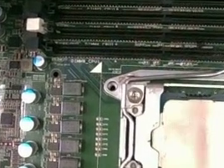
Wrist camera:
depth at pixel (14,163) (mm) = 183
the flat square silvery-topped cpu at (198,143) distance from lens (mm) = 172
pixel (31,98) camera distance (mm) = 179
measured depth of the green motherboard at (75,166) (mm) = 175
